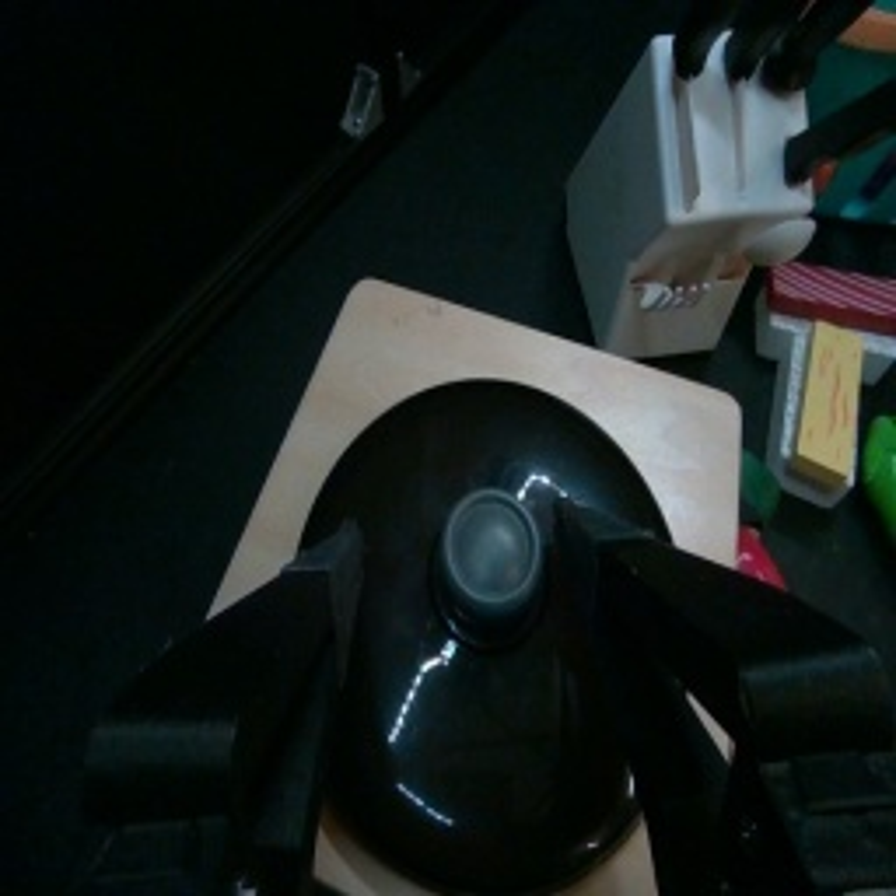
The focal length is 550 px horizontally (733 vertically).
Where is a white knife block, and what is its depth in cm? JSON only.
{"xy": [666, 204], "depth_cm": 22.7}
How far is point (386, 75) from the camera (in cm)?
38.0
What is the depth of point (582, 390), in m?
0.181
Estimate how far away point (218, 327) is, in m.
0.329
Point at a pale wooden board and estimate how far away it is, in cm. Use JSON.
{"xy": [386, 344], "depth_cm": 18.9}
